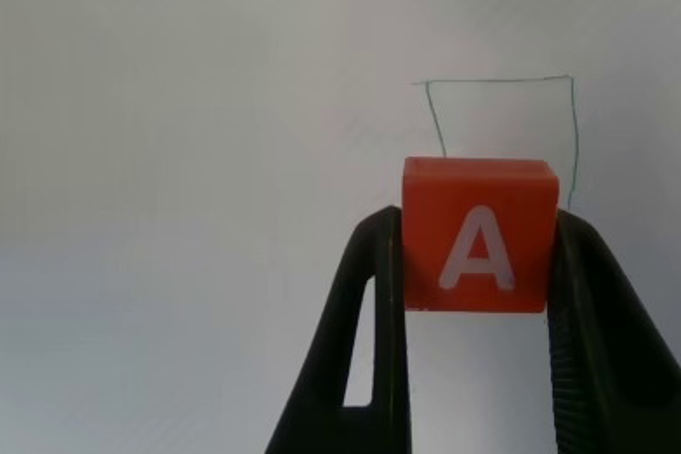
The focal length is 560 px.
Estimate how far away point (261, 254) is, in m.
0.21
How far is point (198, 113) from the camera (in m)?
0.20
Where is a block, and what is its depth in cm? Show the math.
Position in the image: (476, 200)
Edge pixels: (477, 309), (481, 158)
Apparent size = sqrt((481 - 477)^2 + (309 - 158)^2) = 151 px
Real size: about 3.1 cm
Depth = focal length * real size / apparent size = 560 * 3.1 / 151 = 11.5 cm
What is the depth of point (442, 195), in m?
0.11
